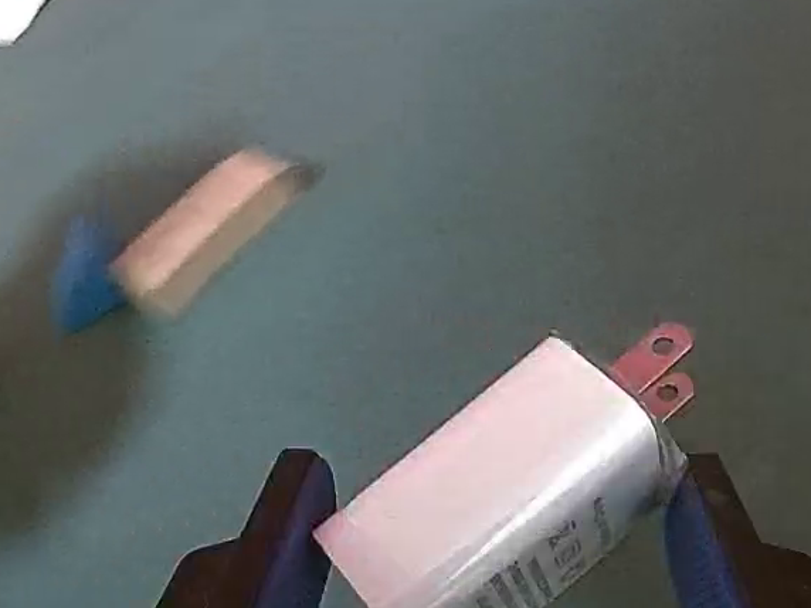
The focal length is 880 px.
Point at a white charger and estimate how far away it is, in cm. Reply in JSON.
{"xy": [508, 519], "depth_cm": 10.3}
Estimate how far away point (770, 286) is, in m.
0.204
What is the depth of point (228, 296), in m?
0.253
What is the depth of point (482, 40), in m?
0.325
